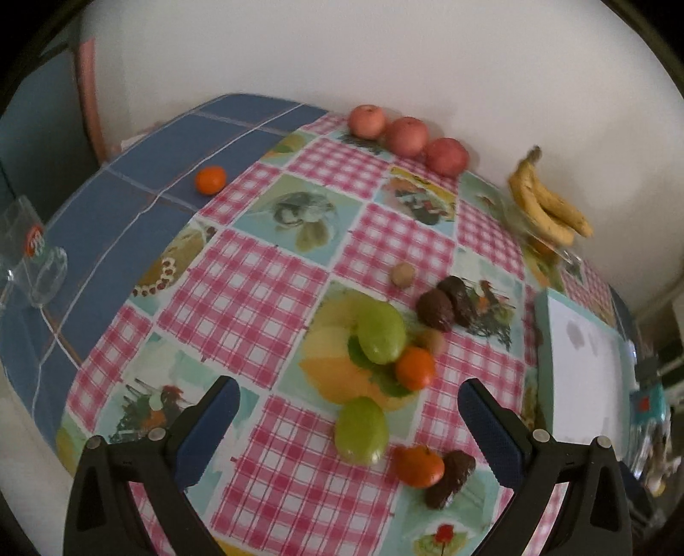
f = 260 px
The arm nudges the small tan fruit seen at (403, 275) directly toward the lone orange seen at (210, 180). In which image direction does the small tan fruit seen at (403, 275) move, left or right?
left
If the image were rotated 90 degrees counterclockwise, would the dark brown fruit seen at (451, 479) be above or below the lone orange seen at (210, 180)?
above
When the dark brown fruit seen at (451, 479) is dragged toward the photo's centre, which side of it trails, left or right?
right
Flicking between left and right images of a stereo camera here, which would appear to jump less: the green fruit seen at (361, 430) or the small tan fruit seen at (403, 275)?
the small tan fruit
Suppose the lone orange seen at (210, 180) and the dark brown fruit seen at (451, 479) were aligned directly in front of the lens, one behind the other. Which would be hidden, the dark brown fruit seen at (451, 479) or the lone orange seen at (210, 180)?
the lone orange
